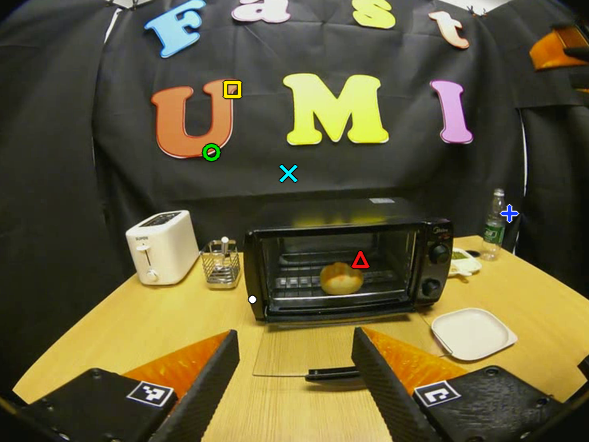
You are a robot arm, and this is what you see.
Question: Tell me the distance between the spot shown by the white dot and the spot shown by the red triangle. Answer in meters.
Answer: 0.267 m

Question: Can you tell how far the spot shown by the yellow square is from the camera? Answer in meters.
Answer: 0.674 m

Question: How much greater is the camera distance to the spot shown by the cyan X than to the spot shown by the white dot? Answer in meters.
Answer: 0.347 m

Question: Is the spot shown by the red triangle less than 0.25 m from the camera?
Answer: No

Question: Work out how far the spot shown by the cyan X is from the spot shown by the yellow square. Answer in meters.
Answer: 0.359 m

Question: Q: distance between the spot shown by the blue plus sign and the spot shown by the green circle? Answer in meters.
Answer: 1.125 m

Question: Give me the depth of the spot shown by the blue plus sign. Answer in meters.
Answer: 0.748 m

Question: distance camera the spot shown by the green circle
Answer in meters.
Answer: 0.711 m

